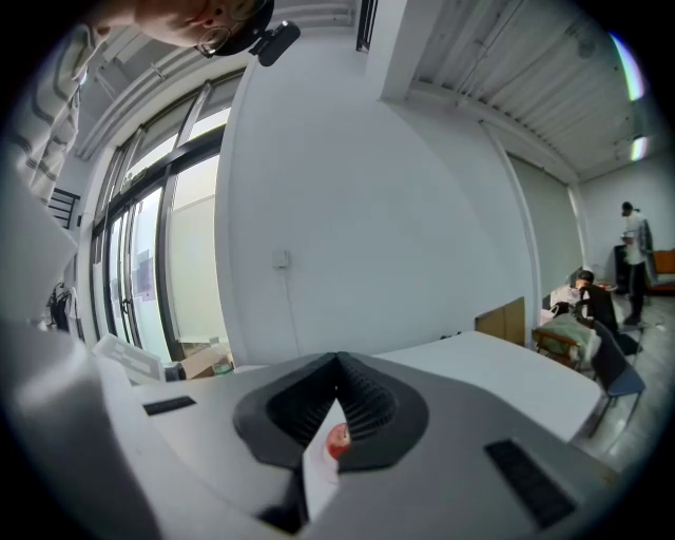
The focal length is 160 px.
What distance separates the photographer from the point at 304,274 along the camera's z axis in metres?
0.747

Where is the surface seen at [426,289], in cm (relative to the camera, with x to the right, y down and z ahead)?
(46.1, 10.0, 77.7)

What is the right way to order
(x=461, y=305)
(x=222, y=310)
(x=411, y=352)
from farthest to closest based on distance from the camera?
(x=461, y=305) → (x=222, y=310) → (x=411, y=352)

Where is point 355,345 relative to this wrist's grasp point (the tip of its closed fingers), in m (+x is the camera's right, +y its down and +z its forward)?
(0.089, 0.317, 0.636)

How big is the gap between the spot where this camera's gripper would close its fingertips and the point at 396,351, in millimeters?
650

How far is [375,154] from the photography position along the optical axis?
31.18 inches

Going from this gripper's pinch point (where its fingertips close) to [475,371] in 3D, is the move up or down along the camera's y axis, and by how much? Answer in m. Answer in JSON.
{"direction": "down", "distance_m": 0.255}

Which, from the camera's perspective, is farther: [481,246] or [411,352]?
[481,246]

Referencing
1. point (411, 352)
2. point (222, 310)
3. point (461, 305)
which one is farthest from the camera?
point (461, 305)

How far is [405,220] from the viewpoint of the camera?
78.5 centimetres

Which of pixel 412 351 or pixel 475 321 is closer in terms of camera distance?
pixel 412 351

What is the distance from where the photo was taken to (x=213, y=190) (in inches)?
40.28

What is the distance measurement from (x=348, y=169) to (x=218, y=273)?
880 millimetres

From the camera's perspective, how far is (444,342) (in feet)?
1.949

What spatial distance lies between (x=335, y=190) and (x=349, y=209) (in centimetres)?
12.7

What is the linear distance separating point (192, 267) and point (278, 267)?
0.880m

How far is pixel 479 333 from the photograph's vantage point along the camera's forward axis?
1.833 feet

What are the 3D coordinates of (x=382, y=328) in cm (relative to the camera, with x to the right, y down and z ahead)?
(21.4, 28.9, 75.4)

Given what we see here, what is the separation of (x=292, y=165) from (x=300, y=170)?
5.9cm

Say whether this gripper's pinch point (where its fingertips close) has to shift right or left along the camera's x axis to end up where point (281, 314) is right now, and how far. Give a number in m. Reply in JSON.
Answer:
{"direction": "left", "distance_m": 0.276}

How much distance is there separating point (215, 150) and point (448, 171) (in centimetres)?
188.3

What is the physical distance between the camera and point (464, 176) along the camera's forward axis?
83.1 centimetres

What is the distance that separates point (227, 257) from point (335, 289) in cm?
57.9

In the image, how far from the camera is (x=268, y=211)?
0.748 meters

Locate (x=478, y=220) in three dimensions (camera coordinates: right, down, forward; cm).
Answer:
(90.8, -32.6, 82.2)

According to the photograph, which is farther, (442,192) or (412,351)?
(442,192)

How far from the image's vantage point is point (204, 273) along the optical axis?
3.213 feet
